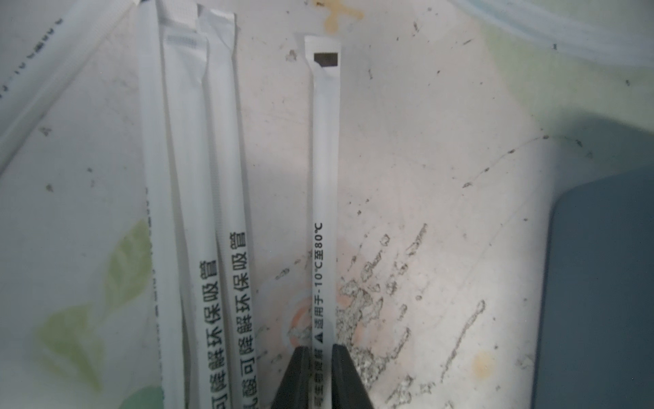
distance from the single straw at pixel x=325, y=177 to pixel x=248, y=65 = 54 mm.
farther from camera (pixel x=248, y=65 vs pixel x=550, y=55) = Pixel x=550, y=55.
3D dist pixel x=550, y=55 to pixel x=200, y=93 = 172 mm.
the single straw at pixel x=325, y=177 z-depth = 99 mm.
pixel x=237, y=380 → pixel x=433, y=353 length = 87 mm.
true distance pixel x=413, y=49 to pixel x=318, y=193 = 79 mm.
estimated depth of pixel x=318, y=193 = 99 mm.
